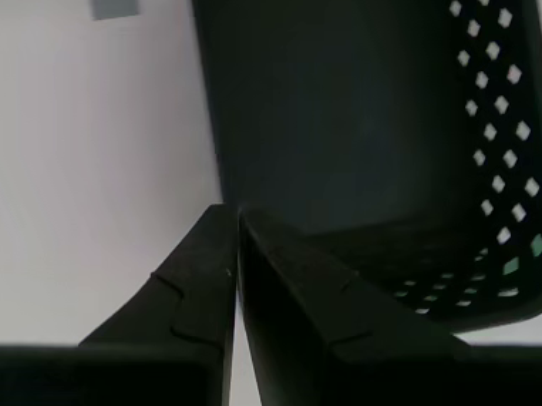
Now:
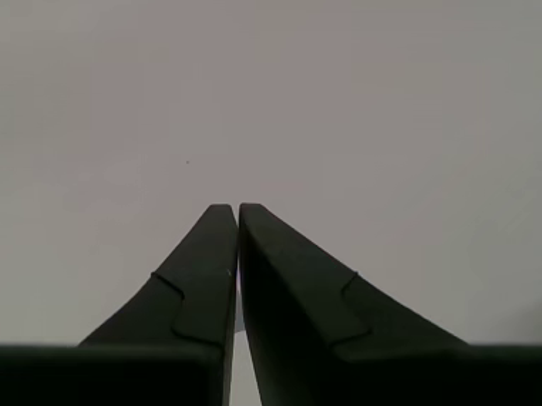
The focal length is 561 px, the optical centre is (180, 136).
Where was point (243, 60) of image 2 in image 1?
out of view
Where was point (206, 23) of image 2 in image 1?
out of view
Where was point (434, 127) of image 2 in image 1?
out of view
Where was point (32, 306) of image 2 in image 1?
out of view
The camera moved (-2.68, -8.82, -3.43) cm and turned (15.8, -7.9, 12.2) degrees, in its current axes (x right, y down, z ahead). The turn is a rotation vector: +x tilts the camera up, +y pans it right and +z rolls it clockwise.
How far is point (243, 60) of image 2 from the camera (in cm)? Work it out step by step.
Match in image 1: out of view, so can't triangulate
Estimated depth ≈ 34.2 cm
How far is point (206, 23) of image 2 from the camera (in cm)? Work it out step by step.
Match in image 1: out of view, so can't triangulate
Estimated depth ≈ 35.3 cm
